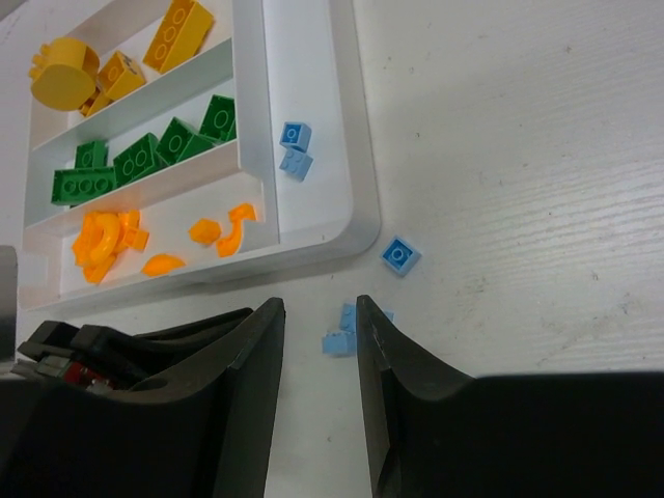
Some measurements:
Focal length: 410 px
Swiping on a touchscreen showing this image from the tiny blue plastic brick at column 296, row 135 straight over to the small blue brick at column 399, row 256, would the swipe go left or right? right
If this photo were rotated 90 degrees clockwise, would the tiny blue plastic brick at column 296, row 135 be above or below the small blue brick at column 399, row 256? above
